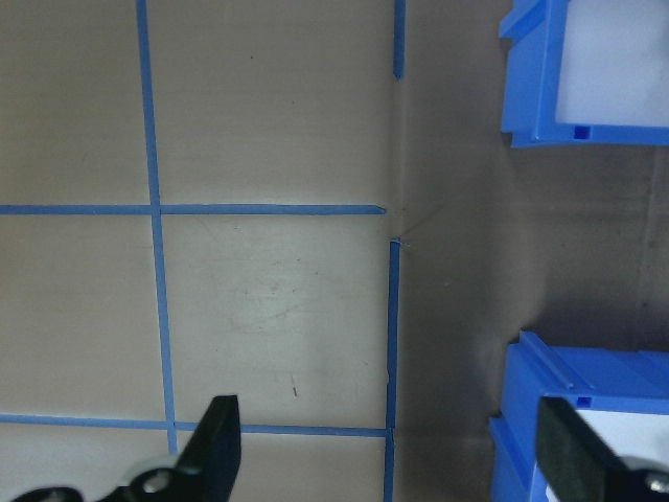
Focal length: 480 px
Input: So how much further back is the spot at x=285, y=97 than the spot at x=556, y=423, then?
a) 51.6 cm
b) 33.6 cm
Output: b
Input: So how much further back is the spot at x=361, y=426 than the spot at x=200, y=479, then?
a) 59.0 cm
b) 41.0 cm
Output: b
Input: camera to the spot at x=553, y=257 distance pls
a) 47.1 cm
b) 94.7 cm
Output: a
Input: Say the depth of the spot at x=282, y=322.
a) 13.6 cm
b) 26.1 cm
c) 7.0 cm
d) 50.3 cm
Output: d
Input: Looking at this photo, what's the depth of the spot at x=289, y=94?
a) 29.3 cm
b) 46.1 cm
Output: b
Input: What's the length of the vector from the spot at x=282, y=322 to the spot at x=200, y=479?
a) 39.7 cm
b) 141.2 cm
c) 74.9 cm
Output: a
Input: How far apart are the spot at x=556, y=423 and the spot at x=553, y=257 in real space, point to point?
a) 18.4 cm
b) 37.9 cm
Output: b
